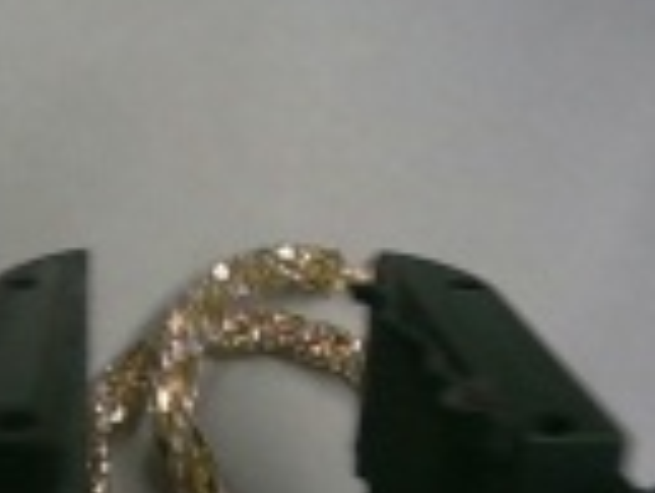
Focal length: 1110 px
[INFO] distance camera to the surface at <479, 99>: 16.2 cm
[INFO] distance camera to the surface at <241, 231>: 13.6 cm
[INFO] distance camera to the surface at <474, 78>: 16.4 cm
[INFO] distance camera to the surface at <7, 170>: 12.9 cm
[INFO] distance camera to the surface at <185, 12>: 15.3 cm
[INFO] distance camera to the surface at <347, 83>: 15.5 cm
